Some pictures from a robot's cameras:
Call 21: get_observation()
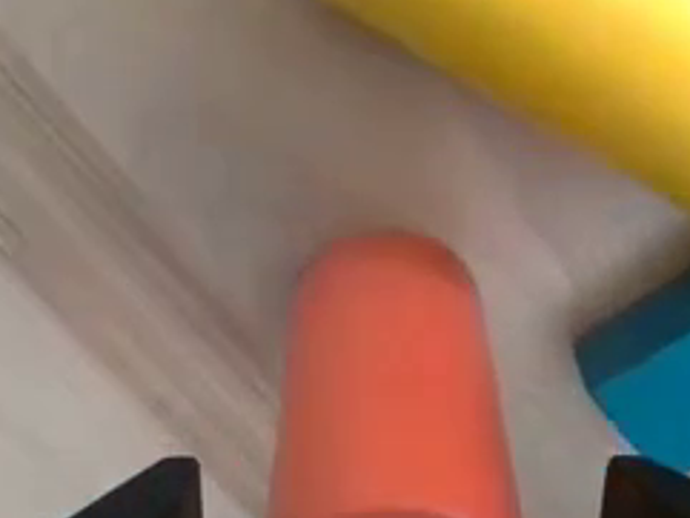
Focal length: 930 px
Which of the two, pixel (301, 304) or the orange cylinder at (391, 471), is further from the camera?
pixel (301, 304)
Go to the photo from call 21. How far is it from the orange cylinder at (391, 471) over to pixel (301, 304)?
43 mm
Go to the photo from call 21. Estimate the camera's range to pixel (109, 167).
133 mm
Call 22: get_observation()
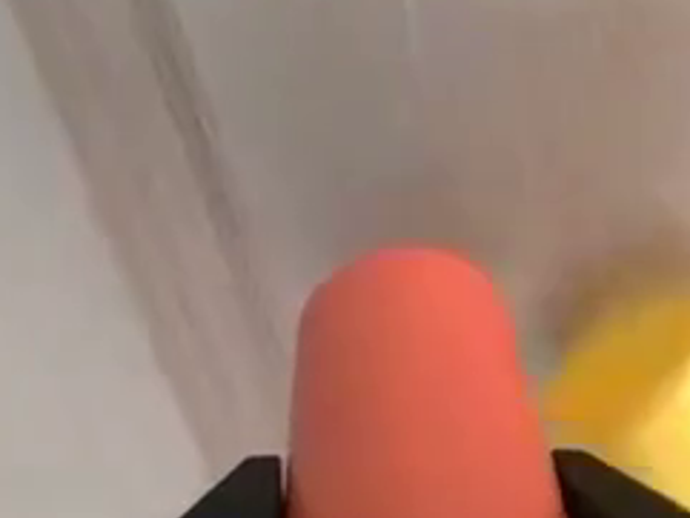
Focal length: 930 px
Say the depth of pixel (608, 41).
123 mm
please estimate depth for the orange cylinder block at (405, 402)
90 mm
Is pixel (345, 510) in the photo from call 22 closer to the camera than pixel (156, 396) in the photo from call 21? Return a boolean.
true
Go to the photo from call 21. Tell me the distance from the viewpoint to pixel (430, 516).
88 mm
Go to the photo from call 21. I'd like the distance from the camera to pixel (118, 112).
129 mm
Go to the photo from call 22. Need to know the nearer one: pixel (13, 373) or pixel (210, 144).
pixel (210, 144)
